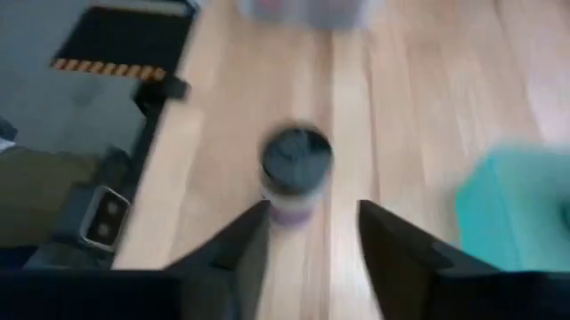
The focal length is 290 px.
**how much further forward from the fingertips to the garlic powder jar at column 297, row 173
[centimeters]**
5.9 centimetres more.

**Could you tell me how far to the left or right the garlic powder jar at column 297, row 173 is from the fingers? [centimeters]**
Close to 0.5 centimetres left.

